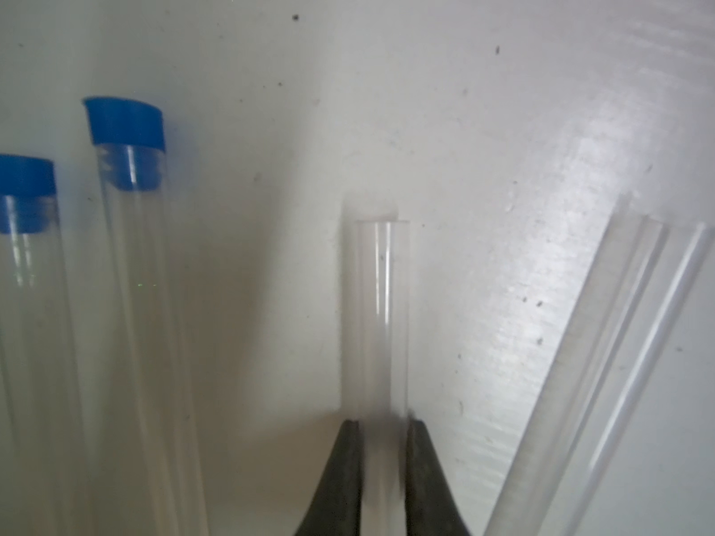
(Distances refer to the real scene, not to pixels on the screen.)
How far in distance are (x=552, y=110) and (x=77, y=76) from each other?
135 mm

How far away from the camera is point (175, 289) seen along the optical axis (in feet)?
0.330

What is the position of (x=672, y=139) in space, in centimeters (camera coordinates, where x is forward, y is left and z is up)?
(7.1, -8.3, 3.2)

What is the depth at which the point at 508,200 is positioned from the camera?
0.080m

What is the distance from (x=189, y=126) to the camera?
92 millimetres

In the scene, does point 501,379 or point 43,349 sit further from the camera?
point 43,349

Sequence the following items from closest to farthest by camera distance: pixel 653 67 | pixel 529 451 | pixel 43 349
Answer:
pixel 653 67, pixel 529 451, pixel 43 349

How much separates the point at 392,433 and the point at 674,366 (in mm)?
86

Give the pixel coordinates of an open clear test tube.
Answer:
(380, 297)

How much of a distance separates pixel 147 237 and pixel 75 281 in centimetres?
2.9

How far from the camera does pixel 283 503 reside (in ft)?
0.351

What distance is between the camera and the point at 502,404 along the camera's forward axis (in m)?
0.089

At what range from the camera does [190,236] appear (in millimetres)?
97

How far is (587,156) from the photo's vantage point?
0.075 metres

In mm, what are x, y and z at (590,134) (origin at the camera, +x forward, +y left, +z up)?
(74, -62, 33)

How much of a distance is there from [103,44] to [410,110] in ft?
0.295

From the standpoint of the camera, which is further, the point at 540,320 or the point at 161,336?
the point at 161,336

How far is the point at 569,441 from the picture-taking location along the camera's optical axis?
87 mm
